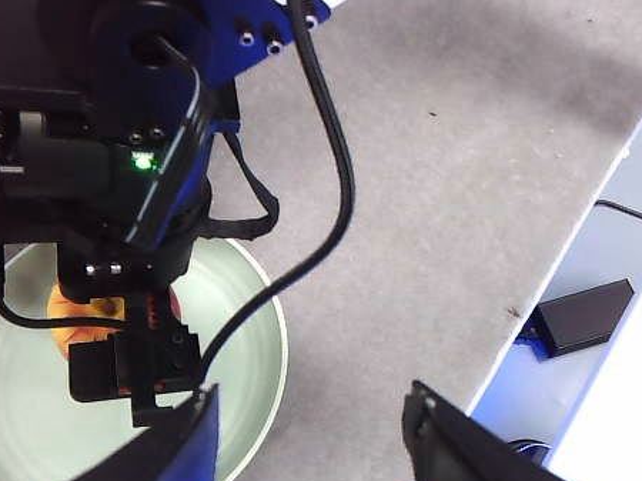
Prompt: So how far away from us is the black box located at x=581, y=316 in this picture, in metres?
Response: 1.210

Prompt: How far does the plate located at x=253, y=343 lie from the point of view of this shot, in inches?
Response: 16.1

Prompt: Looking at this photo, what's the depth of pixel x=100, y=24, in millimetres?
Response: 177

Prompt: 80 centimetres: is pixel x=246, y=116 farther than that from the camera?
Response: No.

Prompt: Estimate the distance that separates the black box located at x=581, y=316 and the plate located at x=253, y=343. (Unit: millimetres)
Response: 962

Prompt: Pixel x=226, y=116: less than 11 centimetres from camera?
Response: No.

